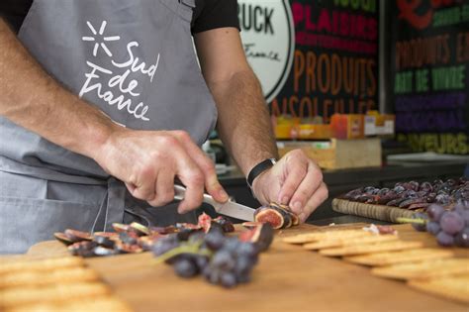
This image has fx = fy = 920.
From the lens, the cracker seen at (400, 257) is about 1.0 meters away.
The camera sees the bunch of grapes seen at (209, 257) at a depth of 1.0 meters.
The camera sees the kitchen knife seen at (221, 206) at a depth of 1.4 meters.
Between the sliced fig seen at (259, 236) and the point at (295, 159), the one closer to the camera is the sliced fig seen at (259, 236).
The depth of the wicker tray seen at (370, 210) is 1.5 meters.
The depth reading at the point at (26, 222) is 1.3 meters.
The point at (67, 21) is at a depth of 1.4 meters.
